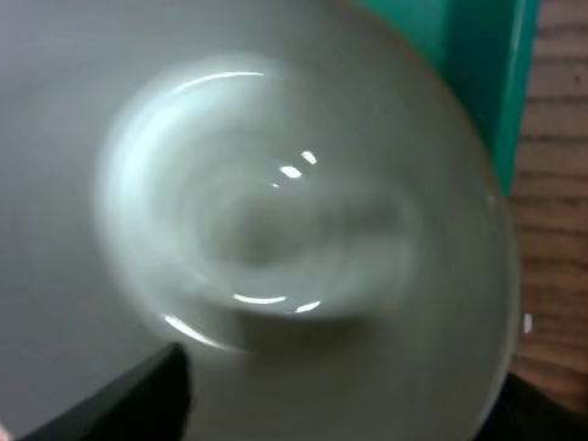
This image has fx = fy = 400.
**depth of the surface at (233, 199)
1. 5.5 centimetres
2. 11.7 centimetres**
2.

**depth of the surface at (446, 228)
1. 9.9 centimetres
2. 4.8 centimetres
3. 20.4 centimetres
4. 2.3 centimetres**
1.

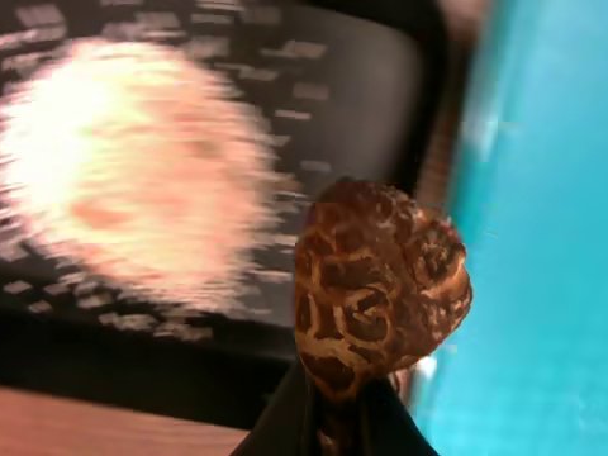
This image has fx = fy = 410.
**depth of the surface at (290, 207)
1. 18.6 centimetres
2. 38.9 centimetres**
1.

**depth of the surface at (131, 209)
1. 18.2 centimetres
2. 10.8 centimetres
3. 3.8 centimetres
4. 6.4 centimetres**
1.

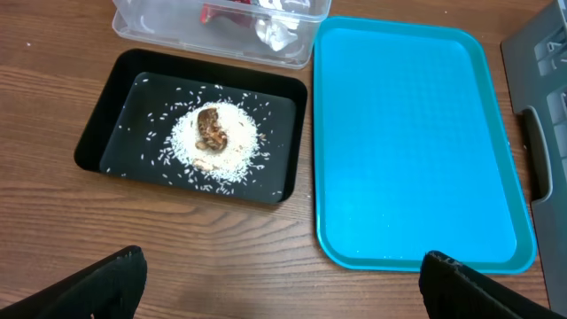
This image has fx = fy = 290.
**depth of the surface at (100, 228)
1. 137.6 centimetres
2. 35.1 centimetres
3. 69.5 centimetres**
2.

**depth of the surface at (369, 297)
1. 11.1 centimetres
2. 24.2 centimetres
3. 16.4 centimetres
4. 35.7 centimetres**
4.

